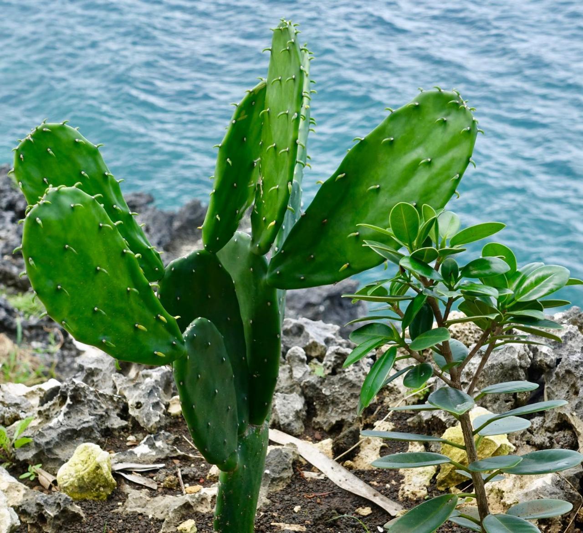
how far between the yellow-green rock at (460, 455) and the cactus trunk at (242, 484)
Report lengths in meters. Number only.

0.30

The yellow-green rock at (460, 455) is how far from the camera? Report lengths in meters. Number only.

1.31

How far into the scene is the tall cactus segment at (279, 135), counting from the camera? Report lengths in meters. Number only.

1.10

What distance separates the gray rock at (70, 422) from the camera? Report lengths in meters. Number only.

1.45

